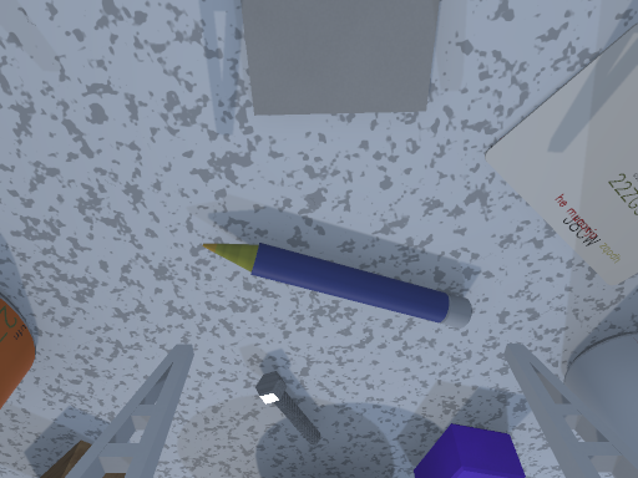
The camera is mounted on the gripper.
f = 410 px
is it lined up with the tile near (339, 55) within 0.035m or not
No
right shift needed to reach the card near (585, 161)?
Yes
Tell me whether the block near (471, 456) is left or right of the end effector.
Right
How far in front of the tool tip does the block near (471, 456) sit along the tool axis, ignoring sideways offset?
~2.9cm
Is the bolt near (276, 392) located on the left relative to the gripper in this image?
Yes
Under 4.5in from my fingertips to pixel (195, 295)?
Yes
